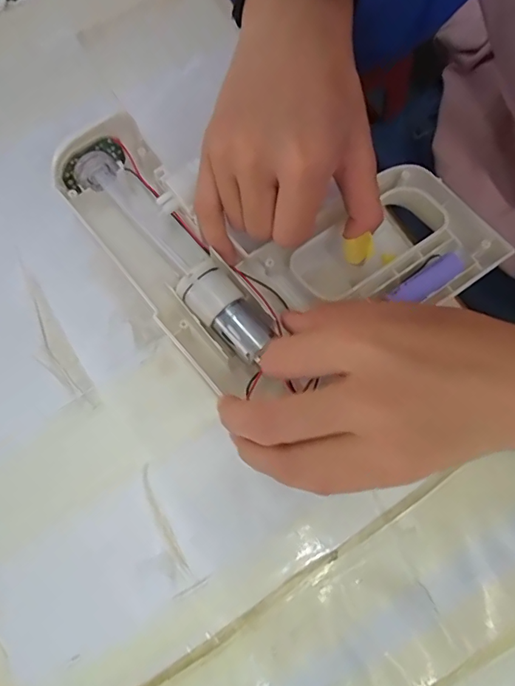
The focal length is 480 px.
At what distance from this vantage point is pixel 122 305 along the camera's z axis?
0.956ft

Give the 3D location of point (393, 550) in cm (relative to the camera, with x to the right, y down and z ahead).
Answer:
(7.2, 11.0, 25.2)

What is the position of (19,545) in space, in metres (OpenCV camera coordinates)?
(-0.125, 0.106, 0.254)

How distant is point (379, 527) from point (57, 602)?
171 millimetres

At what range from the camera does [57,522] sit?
0.256 metres

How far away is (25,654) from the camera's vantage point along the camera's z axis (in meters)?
0.241

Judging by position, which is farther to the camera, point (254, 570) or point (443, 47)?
point (443, 47)

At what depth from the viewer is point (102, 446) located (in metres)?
0.268

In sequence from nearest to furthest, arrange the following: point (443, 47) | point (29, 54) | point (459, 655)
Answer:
point (459, 655) → point (29, 54) → point (443, 47)

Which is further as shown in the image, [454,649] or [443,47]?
[443,47]

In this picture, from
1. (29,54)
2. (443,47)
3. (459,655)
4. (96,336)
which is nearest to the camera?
(459,655)

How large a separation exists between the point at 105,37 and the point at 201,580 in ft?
1.196

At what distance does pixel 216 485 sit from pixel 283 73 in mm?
206

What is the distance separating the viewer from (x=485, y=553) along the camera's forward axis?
0.247 metres

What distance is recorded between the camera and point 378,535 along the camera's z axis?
253mm

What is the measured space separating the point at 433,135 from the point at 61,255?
301mm

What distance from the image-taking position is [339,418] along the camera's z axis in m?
0.180

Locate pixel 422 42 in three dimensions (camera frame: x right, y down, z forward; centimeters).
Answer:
(20.9, -38.1, 59.8)

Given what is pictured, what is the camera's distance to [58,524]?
25.5 centimetres

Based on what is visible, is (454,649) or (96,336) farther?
(96,336)

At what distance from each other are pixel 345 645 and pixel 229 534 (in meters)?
0.080

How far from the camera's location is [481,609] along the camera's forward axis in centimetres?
24.0

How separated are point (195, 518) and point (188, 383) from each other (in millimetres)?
73
